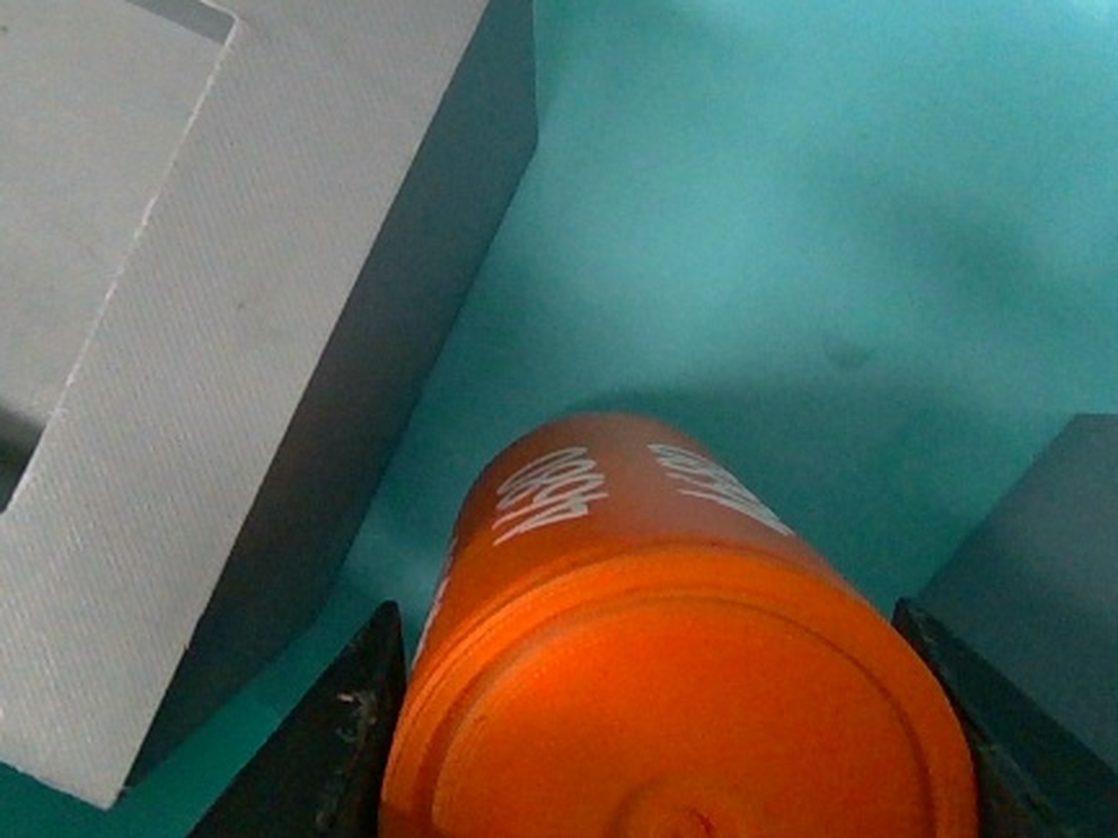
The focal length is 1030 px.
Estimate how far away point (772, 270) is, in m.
0.168
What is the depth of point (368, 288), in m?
0.097
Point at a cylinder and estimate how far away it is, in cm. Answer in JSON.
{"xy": [681, 777], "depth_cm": 7.4}
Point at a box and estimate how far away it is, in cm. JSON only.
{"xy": [125, 104], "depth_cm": 10.2}
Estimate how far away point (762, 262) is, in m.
0.168
